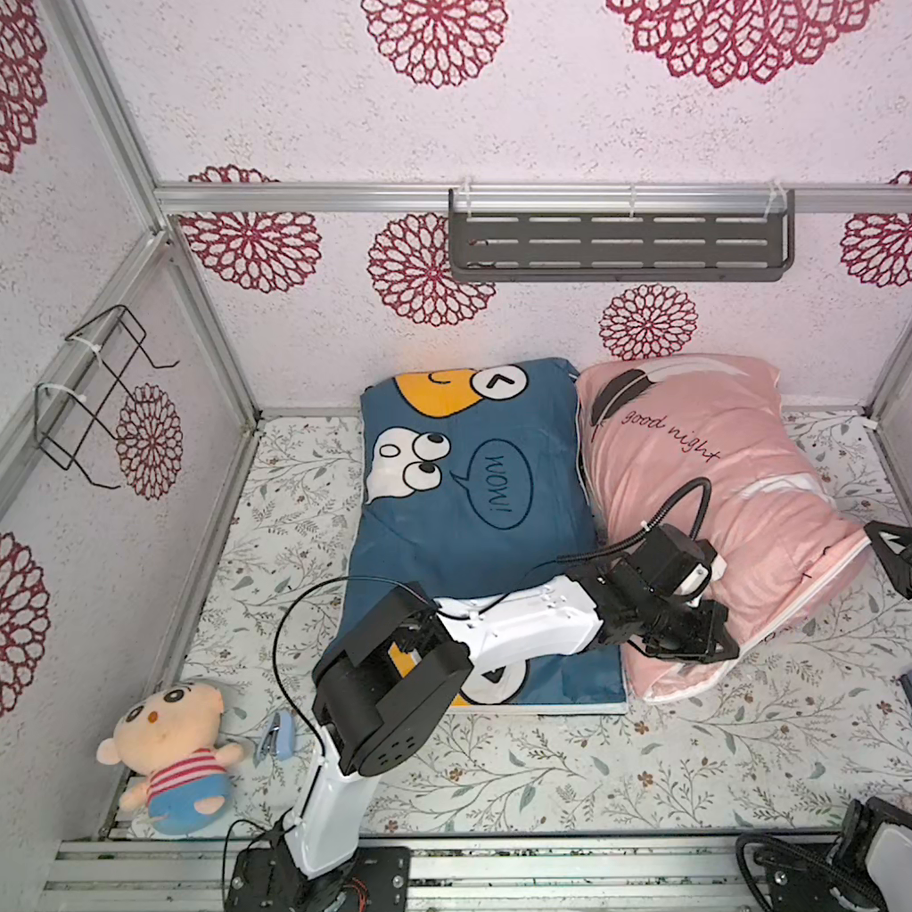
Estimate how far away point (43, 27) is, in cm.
75.8
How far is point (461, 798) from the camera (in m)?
0.82
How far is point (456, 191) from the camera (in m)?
0.93
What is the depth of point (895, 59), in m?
0.83
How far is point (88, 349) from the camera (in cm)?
79.0
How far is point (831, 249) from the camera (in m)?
1.04
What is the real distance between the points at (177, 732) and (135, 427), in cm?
42.6
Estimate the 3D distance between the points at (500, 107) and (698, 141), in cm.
27.1
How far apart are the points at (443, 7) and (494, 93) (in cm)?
10.8
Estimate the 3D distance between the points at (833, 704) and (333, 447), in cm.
89.3
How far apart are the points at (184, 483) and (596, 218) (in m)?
0.76
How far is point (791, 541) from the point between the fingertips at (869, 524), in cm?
9.1
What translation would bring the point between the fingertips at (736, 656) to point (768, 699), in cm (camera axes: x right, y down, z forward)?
6.4, 7.8, 7.3
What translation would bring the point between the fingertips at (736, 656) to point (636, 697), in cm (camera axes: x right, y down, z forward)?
-11.6, 7.1, 6.1
